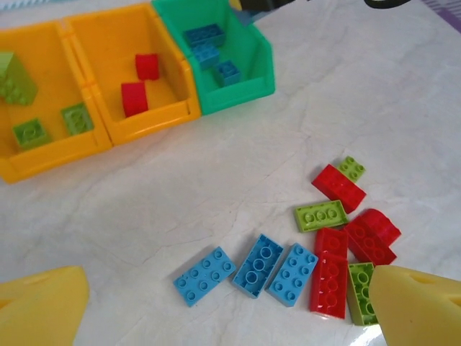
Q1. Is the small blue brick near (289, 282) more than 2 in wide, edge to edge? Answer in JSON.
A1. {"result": false}

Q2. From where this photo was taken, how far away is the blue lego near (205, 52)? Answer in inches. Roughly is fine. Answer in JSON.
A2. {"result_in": 18}

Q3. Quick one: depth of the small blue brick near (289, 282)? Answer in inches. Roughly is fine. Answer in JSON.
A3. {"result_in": 12}

